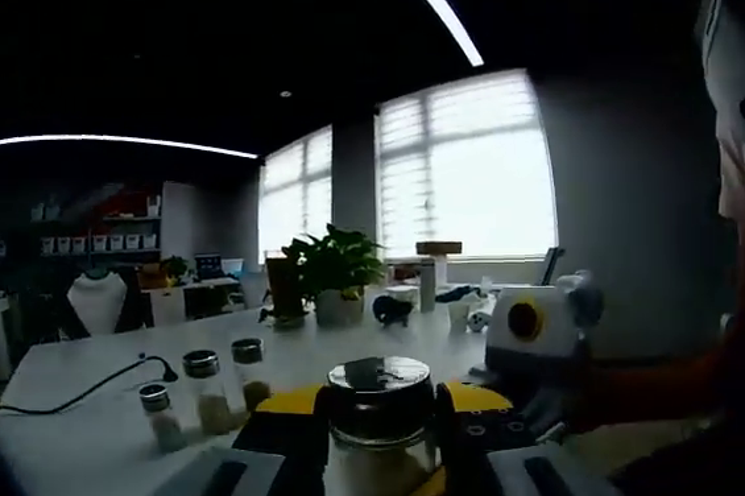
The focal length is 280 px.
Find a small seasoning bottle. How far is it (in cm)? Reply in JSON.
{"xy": [247, 351], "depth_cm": 36.2}
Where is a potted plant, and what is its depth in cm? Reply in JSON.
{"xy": [338, 265], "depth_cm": 96.8}
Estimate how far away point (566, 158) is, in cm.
169.3
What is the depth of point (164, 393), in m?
0.244
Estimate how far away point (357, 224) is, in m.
2.909
